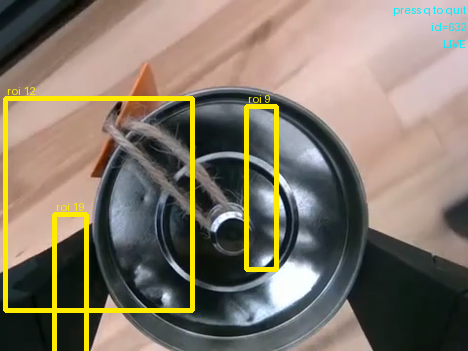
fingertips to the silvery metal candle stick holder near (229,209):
2.9 cm
